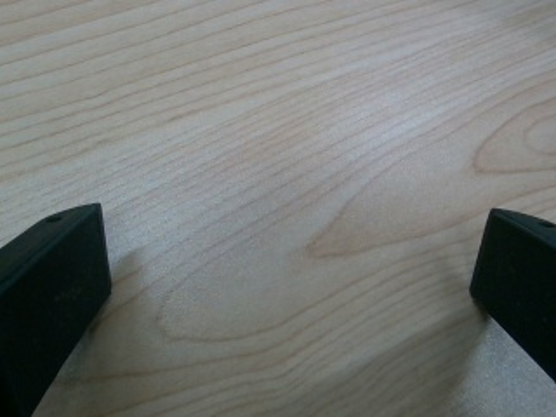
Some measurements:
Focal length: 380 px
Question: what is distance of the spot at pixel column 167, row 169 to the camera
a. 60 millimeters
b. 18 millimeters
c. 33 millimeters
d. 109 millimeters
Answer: d.

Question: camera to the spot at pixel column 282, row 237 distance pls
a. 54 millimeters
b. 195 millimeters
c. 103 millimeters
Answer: c.

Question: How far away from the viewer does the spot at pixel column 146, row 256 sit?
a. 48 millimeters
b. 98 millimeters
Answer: b.

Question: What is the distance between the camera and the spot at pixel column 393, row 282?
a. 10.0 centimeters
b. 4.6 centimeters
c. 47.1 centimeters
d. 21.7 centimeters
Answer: a.

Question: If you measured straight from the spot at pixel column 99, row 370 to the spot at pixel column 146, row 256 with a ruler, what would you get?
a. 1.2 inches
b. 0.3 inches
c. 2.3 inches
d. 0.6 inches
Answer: a.

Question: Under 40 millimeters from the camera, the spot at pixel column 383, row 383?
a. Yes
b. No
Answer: b.

